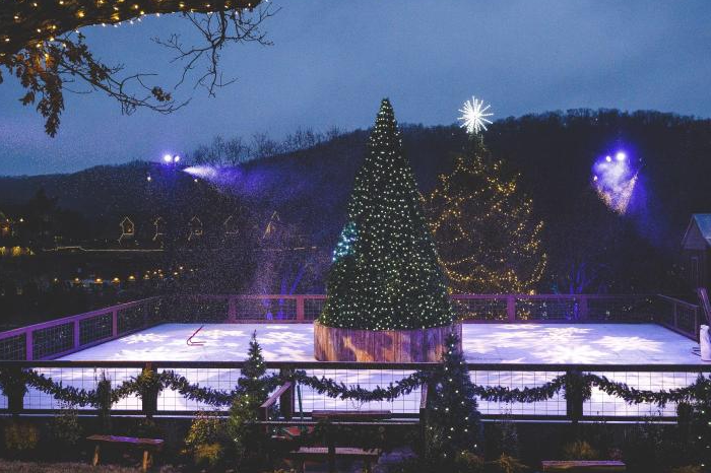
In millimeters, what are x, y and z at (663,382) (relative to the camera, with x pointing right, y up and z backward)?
(5799, -2742, -12922)

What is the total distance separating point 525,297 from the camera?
22.2 metres

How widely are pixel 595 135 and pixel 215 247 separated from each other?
29.4m

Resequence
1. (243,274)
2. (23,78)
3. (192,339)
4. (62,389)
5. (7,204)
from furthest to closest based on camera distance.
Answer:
(7,204)
(243,274)
(192,339)
(62,389)
(23,78)

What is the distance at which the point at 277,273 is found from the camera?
3132 centimetres

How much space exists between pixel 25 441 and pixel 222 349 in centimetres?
824

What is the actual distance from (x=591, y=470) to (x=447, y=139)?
134 ft

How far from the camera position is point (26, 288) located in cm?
2804

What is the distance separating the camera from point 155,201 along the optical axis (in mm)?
36310

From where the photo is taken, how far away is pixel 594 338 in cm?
1919

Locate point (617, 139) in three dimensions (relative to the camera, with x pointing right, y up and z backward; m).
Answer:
(17.74, 6.57, -46.24)

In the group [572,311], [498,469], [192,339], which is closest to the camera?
[498,469]

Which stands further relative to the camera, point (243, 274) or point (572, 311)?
point (243, 274)

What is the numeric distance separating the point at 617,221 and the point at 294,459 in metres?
33.0

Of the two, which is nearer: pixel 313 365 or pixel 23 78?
pixel 23 78

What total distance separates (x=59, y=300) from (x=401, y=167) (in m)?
16.3

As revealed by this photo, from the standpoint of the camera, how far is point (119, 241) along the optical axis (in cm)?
4746

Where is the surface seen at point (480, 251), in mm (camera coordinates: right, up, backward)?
(5382, -629, -29618)

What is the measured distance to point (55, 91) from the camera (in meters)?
6.47

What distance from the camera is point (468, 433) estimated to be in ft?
27.5

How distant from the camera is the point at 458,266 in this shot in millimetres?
29683

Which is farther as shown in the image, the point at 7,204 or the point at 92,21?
the point at 7,204

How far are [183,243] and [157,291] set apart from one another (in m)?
3.60
